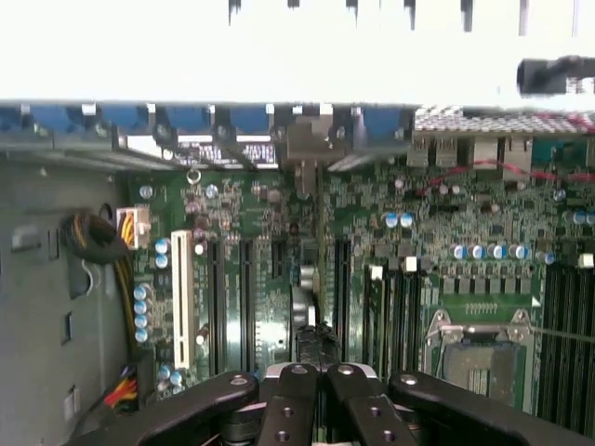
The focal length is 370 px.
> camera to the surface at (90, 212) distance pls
7.8 in
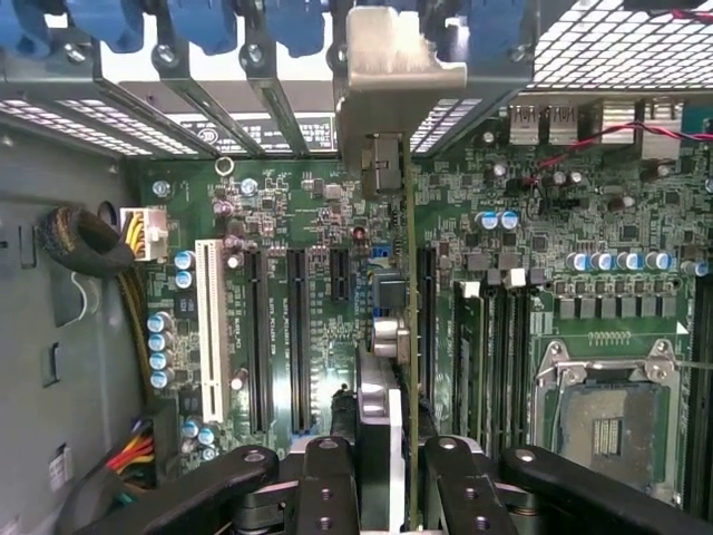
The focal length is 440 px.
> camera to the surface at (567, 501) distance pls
3.4 in
